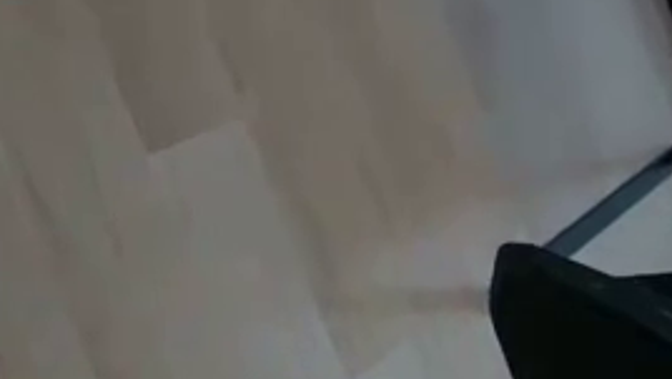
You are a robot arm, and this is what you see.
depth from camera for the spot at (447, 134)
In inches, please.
Its depth is about 14.1 in.

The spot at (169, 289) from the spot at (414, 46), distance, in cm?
Around 16.3 cm, point to point.

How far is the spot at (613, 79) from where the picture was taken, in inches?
It's 18.3 in away.

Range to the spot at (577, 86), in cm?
Its depth is about 43.9 cm.

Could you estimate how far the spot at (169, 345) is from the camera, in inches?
It's about 9.6 in away.

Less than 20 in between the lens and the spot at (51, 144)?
Yes.

